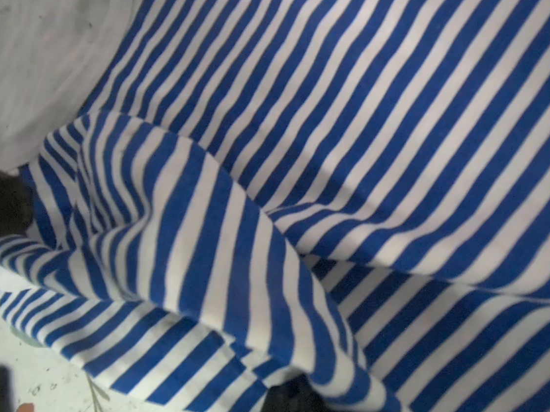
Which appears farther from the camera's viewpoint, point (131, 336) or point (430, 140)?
point (131, 336)

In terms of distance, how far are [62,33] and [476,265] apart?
204mm

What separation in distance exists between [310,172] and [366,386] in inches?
2.49

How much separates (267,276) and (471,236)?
0.059 meters

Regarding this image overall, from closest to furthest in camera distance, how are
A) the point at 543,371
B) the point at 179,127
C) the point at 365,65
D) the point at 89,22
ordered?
the point at 543,371, the point at 365,65, the point at 179,127, the point at 89,22

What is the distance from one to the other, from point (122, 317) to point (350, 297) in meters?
0.087

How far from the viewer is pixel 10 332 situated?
15.9 centimetres

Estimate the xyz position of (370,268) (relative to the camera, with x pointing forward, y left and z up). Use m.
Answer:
(0.102, -0.030, -0.019)

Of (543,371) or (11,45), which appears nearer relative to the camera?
(543,371)

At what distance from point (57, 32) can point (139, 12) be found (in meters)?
0.052

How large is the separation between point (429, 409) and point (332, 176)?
2.84 inches

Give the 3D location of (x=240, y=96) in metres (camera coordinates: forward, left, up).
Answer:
(0.125, 0.012, 0.038)

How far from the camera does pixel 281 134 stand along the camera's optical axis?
118mm

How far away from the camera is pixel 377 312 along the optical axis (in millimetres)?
100

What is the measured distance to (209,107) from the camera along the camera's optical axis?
0.129 metres

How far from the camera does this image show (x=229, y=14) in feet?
0.433

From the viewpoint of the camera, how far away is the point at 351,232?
0.317ft

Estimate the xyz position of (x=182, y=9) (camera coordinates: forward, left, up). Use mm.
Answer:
(141, 37, 75)

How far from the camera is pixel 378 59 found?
108 mm

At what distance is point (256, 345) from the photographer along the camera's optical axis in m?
0.084

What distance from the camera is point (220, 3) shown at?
134 millimetres

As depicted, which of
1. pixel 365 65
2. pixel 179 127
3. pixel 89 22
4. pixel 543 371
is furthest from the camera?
pixel 89 22

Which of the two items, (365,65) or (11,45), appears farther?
(11,45)
